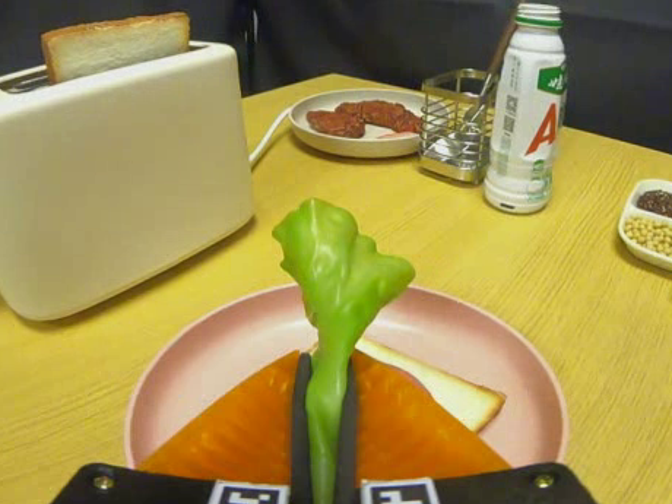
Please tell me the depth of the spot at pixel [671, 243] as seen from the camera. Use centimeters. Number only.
33.0
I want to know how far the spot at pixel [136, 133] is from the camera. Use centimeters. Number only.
27.8
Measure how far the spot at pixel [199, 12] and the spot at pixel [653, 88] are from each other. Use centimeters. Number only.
85.6
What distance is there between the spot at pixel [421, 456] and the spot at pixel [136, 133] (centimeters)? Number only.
27.0
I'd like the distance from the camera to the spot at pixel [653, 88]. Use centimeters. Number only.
53.6
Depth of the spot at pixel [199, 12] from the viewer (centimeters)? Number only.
82.9
